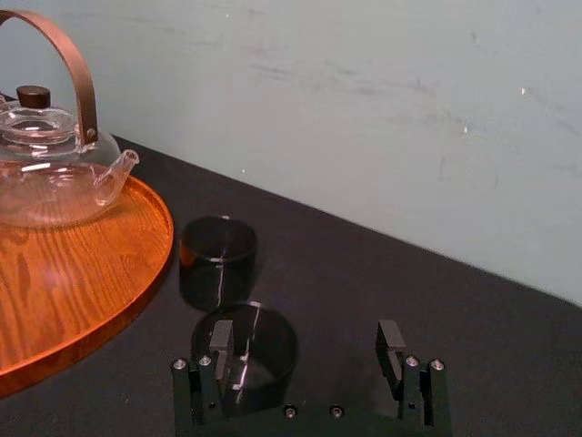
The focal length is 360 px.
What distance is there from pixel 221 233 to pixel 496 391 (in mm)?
268

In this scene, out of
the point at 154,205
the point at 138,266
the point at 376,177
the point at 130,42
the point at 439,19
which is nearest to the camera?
the point at 138,266

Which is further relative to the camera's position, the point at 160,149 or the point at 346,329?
the point at 160,149

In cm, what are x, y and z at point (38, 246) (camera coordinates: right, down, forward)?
(-23.7, 2.1, 33.1)

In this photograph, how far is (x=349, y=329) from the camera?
31.8cm

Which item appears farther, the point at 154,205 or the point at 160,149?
the point at 160,149

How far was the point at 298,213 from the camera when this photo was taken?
0.477 meters

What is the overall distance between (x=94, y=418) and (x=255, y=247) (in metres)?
0.158

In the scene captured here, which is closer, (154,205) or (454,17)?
(454,17)

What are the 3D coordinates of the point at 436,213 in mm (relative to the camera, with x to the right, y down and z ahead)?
(181, -13, 449)

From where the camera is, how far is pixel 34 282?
295mm

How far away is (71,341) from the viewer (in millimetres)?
239

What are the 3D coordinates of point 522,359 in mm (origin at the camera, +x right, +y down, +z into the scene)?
(210, 124, 324)

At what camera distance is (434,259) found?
44.2 centimetres

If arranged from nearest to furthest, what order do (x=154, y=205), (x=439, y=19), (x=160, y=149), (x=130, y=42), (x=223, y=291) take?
1. (x=223, y=291)
2. (x=439, y=19)
3. (x=154, y=205)
4. (x=130, y=42)
5. (x=160, y=149)

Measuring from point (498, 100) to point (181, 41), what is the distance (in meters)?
0.401

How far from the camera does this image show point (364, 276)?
1.271 ft

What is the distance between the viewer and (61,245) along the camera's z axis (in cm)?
33.7

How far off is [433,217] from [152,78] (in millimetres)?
442

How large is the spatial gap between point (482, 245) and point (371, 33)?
28.5 centimetres

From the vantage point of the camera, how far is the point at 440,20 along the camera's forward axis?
364mm

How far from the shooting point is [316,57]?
0.424 m

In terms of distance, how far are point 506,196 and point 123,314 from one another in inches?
16.31
